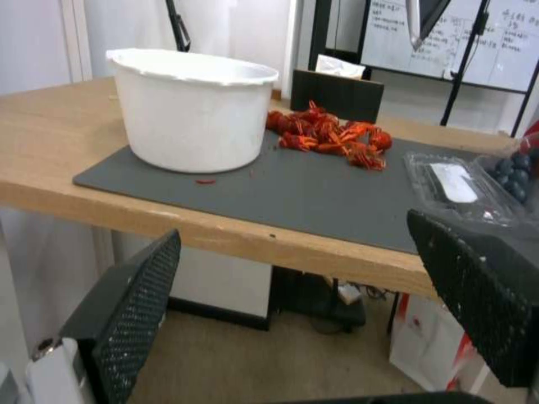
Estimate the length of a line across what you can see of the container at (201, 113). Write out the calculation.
Physical size ≈ 17.5 cm
Edges: (121, 104), (264, 121)
Size in the image = √((264 - 121)² + (121 - 104)²) = 144 px
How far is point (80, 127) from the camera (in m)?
0.424
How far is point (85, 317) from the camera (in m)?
0.070
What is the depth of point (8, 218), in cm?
66.2
